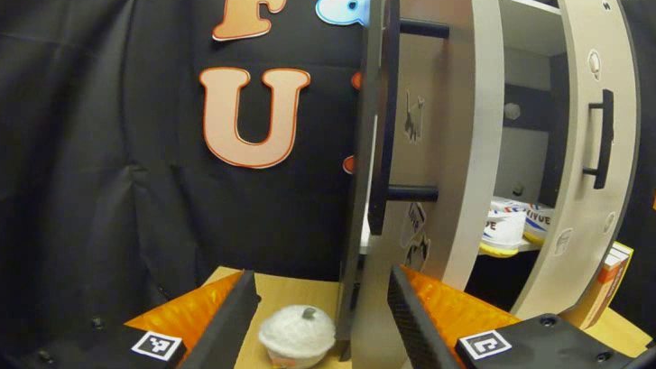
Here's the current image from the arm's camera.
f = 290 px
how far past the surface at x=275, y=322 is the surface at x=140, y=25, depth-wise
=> 23.4 centimetres
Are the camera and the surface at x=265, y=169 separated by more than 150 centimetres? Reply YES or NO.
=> NO
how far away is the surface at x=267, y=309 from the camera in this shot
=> 68.7 centimetres
